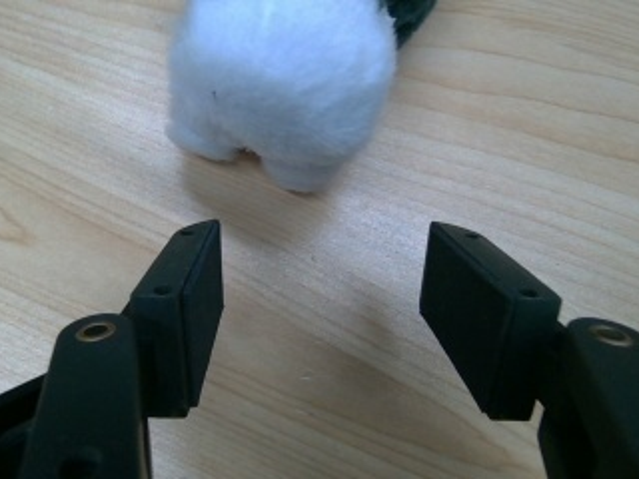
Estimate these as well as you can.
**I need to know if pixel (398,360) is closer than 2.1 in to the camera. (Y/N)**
N

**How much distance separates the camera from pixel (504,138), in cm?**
I'd estimate 14.3 cm.

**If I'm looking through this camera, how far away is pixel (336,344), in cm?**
Somewhere near 11.8 cm.

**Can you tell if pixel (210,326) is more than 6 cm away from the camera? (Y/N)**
Y

